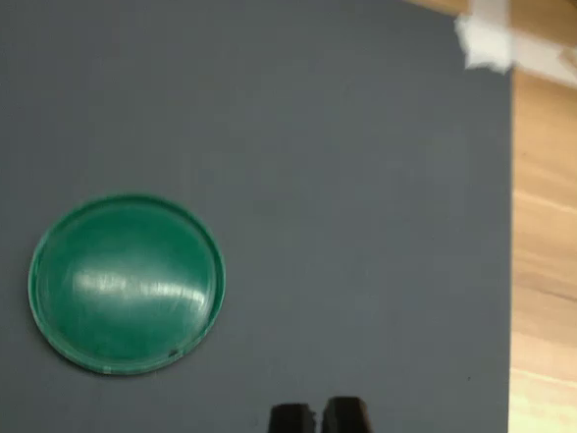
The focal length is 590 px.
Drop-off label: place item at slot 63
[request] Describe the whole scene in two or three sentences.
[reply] A round, shiny green object like a lid or shallow dish lies on a flat dark grey surface. Light wood-grain shows along the right side, with white tape at the top right corner of the grey area. Two dark gripper tips poke in at the bottom edge.
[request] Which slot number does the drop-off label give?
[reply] Slot 63
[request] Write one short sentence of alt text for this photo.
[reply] A round green lid-like object sits on a grey surface beside light wood.
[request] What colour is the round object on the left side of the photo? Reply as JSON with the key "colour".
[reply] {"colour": "green"}
[request] Who's farther from the camera here, the surface at column 148, row 96 or the surface at column 222, row 413?
[reply] The surface at column 148, row 96
[request] The green lid at column 127, row 282: less than 0.1 meters from camera? Return a boolean.
[reply] False
